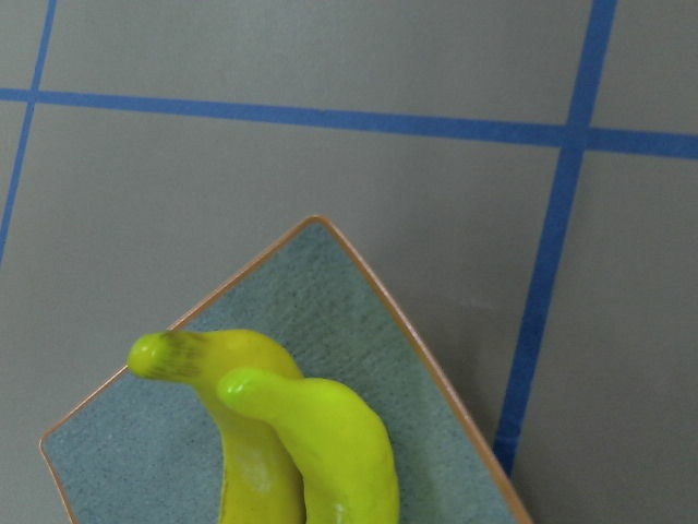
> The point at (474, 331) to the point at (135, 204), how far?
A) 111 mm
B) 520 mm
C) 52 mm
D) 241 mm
D) 241 mm
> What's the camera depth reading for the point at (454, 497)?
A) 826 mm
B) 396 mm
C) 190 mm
C) 190 mm
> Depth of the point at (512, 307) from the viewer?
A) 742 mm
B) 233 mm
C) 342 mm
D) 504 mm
B) 233 mm
